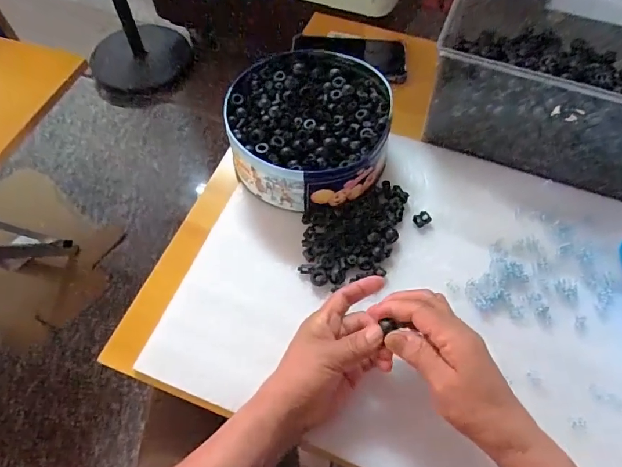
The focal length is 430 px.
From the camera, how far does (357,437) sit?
0.37 m

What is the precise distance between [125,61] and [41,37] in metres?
0.78

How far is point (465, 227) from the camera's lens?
0.49 meters

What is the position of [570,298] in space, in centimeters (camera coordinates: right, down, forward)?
(26.8, 6.7, 44.1)

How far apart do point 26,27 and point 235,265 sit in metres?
1.74

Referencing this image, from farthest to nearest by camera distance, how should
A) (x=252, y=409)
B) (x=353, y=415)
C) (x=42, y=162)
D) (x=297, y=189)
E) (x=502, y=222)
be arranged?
(x=42, y=162) > (x=502, y=222) > (x=297, y=189) > (x=353, y=415) > (x=252, y=409)

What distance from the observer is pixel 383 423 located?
0.38 metres

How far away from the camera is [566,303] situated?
43.9cm

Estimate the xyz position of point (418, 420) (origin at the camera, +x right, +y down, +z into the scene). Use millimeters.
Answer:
(97, 169, 385)

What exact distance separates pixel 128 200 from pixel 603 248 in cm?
106.1

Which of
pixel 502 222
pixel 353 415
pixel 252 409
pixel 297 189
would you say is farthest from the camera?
pixel 502 222

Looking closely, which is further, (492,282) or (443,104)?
(443,104)

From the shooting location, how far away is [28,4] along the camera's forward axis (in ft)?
5.23

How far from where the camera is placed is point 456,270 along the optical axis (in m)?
0.46

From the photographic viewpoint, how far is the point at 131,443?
0.87 metres

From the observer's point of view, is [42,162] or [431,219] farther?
[42,162]

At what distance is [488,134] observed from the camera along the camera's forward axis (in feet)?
1.71

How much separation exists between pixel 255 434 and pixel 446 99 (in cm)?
43.1

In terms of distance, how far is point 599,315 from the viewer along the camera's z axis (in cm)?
43.3

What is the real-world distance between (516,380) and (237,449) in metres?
0.27

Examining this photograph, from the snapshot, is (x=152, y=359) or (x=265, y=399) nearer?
(x=265, y=399)

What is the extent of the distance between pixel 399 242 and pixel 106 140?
92.8 cm

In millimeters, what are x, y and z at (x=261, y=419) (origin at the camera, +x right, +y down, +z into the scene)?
(-39, 146, 336)
